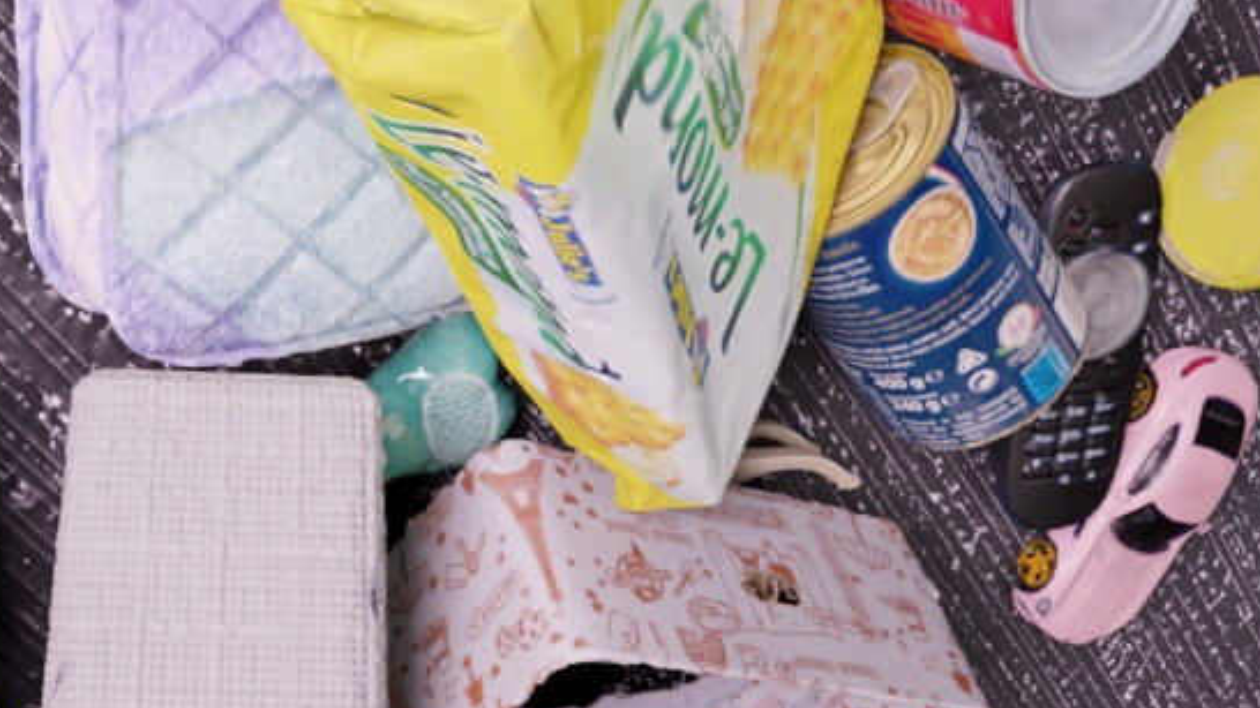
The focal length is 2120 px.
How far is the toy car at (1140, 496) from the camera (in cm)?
78.0
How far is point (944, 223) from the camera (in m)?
0.61
